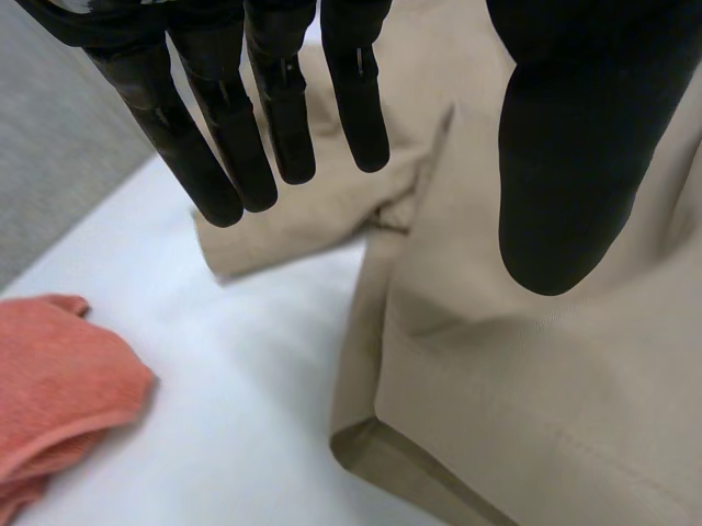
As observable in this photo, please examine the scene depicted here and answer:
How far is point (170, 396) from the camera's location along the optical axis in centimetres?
27.5

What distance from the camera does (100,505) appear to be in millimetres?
239

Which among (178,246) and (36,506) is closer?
(36,506)

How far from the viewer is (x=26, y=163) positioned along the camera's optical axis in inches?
20.39

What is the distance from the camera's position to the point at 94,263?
1.513 feet

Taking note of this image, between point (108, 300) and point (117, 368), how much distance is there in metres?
0.142

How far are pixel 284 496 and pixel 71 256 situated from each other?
0.441 meters

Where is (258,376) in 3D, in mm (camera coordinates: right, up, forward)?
(-56, -66, 257)

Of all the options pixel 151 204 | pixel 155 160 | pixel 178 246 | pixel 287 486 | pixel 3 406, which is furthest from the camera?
pixel 155 160

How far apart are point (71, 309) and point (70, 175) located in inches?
10.44

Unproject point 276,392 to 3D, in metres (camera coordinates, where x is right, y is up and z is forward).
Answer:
(-0.042, -0.072, 0.243)

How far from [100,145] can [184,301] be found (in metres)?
0.359

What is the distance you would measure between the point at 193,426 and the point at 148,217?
307 mm

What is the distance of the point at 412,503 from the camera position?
0.179 metres

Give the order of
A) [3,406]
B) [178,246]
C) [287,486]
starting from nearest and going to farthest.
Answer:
[287,486], [3,406], [178,246]

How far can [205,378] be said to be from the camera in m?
0.272

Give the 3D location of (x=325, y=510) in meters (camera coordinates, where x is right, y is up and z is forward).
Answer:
(-0.012, -0.109, 0.191)

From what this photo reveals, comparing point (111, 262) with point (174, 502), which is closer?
point (174, 502)

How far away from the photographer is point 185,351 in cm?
29.7

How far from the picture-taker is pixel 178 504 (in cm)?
22.1

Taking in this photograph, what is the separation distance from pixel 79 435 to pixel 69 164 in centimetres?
42.6

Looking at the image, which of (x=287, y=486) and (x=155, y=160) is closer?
(x=287, y=486)

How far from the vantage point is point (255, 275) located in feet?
1.049
